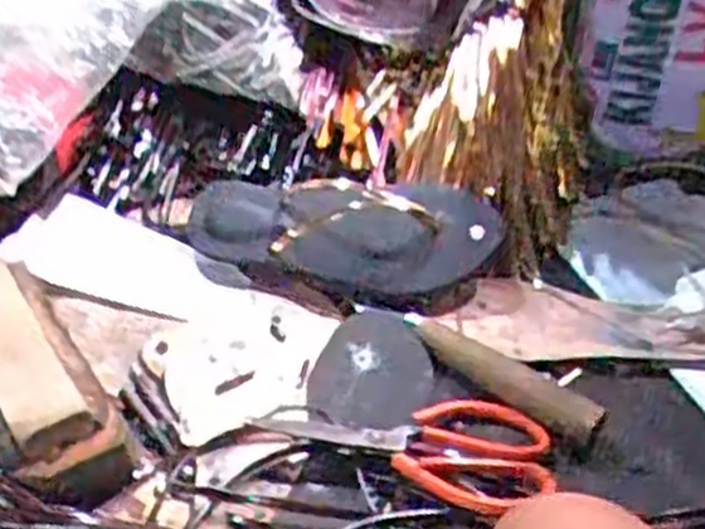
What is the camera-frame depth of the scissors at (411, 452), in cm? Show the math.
Opposite edges: (255, 423), (556, 487)
True size across the view ≈ 21.1 cm
Size in the image = √((556 − 255)² + (487 − 423)²) = 308 px
Focal length ≈ 980 px
Depth = focal length × true size / size in the image = 980 × 21.1 / 308 = 67.1 cm
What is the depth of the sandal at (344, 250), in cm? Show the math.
Opposite edges: (183, 231), (499, 252)
True size across the view ≈ 25.6 cm
Size in the image = √((499 − 183)² + (252 − 231)²) = 317 px
Depth = focal length × true size / size in the image = 980 × 25.6 / 317 = 79.1 cm
